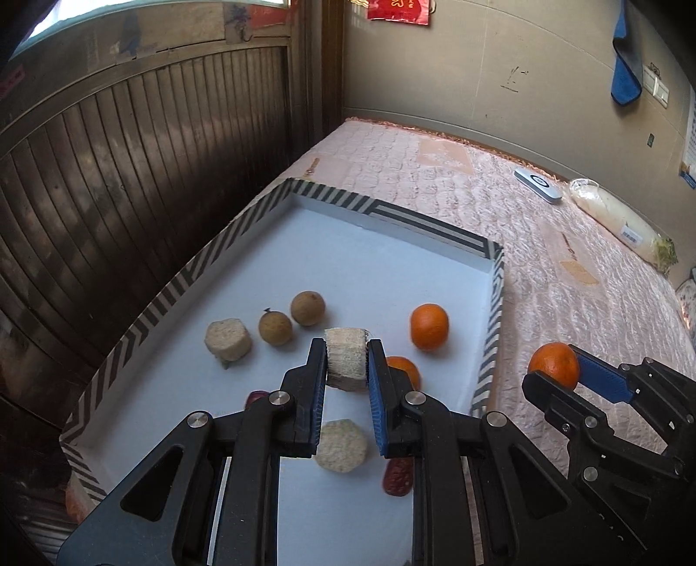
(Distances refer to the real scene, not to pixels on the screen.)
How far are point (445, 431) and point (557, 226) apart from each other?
0.408 m

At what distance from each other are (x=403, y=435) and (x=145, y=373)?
0.621ft

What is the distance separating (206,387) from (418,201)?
0.294m

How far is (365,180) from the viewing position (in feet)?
1.090

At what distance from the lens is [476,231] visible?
275 millimetres

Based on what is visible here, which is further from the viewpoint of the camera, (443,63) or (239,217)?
(443,63)

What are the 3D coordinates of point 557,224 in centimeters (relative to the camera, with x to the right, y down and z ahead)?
(32.8, -9.2, 30.9)

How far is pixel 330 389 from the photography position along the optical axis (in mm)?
161

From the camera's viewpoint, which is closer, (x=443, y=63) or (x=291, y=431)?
(x=291, y=431)

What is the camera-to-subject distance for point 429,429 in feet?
0.209

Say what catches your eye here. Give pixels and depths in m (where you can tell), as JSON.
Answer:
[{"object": "zigzag-edged tray", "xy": [417, 220], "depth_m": 0.231}, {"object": "long bagged white radish", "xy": [617, 220]}, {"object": "dark slatted wall", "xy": [131, 174], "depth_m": 0.214}]

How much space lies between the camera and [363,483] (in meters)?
0.123

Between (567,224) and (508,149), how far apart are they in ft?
1.379

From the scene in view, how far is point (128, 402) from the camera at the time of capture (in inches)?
5.38

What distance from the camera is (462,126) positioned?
1.981 ft

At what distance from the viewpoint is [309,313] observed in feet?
0.584

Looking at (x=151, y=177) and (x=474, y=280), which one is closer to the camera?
(x=474, y=280)

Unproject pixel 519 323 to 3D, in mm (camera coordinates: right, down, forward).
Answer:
(153, 34, 197)
